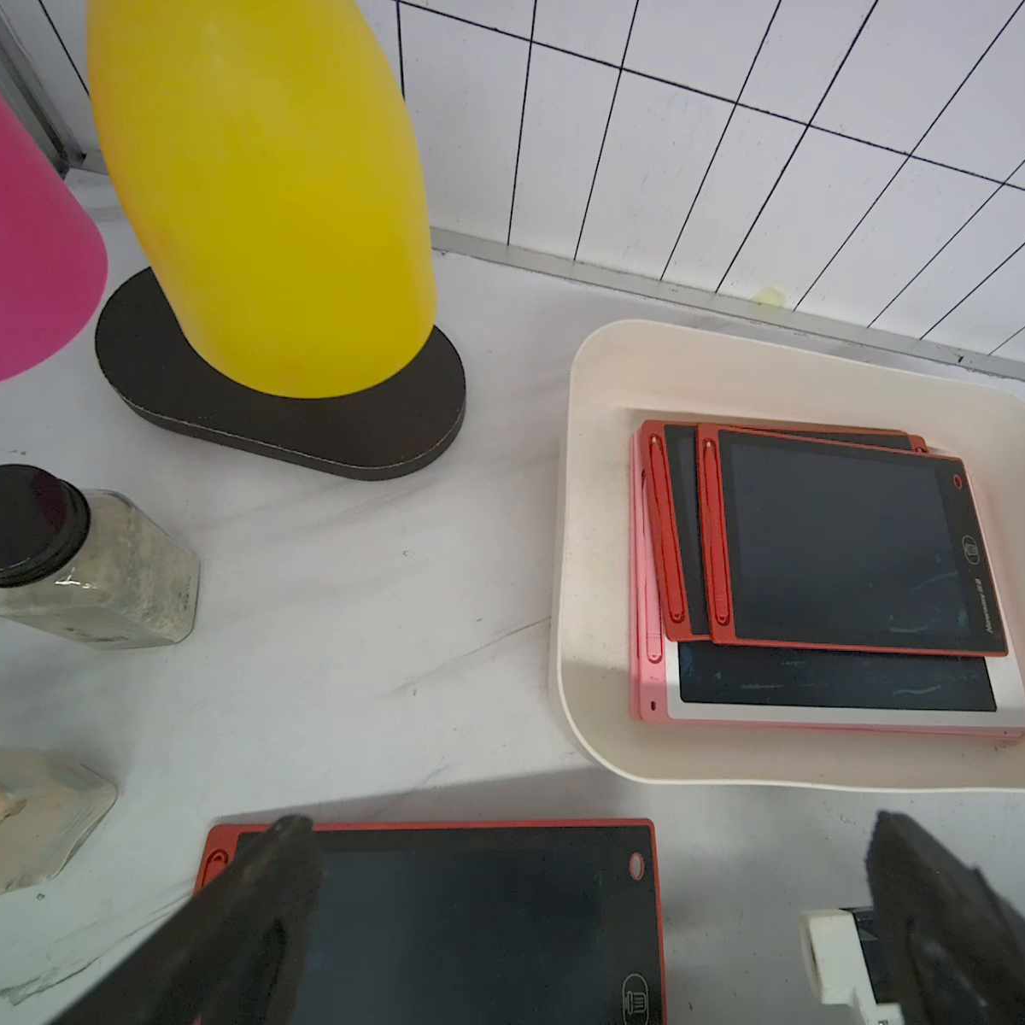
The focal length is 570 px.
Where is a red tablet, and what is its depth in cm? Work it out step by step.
Pixel: (839, 531)
Endpoints: (846, 649), (857, 445)
Apparent span = sqrt((857 - 846)^2 + (649 - 445)^2) = 204 px
Physical span: about 14.5 cm
Depth = focal length * physical span / apparent span = 570 * 14.5 / 204 = 40.5 cm
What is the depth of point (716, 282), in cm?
50.4
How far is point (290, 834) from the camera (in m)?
0.10
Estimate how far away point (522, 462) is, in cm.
39.5
